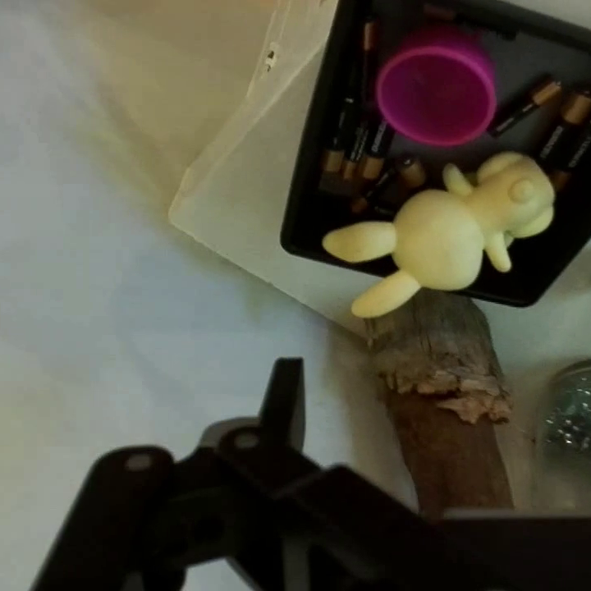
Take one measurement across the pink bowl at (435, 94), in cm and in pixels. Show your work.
True size ≈ 5.6 cm
Opposite edges: (374, 84), (495, 84)
Size in pixels = 495 - 374 = 121 px
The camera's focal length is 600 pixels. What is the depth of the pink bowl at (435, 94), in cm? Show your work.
Distance = focal length * true size / size in pixels = 600 * 5.6 / 121 = 27.8 cm
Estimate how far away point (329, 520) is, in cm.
8.6
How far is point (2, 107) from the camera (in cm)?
36.7
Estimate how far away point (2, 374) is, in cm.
29.9
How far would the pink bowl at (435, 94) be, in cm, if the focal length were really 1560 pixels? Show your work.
Distance = focal length * true size / size in pixels = 1560 * 5.6 / 121 = 72.2 cm
